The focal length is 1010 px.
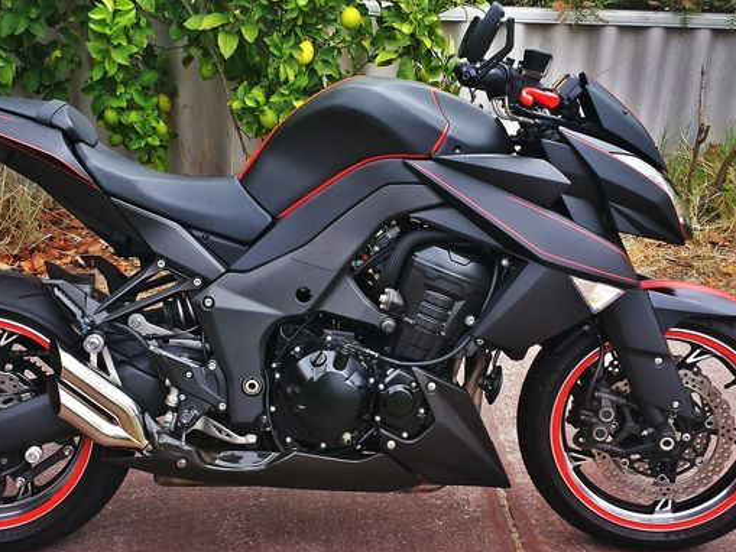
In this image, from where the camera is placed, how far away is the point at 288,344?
2.69 meters

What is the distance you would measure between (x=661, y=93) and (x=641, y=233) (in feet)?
11.6

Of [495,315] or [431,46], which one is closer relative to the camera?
[495,315]

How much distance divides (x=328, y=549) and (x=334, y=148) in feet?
3.84

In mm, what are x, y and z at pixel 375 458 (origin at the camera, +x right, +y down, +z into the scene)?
(19, 494, 2719)

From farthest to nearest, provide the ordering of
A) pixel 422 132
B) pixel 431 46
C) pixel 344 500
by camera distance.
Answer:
pixel 431 46 → pixel 344 500 → pixel 422 132

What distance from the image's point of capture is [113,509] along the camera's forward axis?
3104 millimetres

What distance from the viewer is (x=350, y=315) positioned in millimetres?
2647

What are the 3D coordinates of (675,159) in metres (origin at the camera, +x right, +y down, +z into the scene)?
(1.78, -0.67, 5.91)

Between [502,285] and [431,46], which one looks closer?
[502,285]

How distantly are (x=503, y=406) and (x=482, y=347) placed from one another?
1.29 metres

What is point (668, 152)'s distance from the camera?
6.00 meters

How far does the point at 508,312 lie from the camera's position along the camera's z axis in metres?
2.65

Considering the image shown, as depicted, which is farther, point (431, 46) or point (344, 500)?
point (431, 46)

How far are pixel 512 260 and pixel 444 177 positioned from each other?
0.31 meters

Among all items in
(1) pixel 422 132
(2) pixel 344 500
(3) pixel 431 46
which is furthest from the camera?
(3) pixel 431 46

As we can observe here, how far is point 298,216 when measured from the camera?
265 cm

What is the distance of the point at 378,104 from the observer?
258cm

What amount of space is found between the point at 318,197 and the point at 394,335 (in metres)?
0.42

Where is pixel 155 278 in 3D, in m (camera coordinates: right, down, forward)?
(-0.59, 0.01, 2.75)

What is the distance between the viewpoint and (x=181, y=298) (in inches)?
107

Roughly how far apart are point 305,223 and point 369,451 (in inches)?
25.8

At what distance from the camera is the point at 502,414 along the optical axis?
389cm
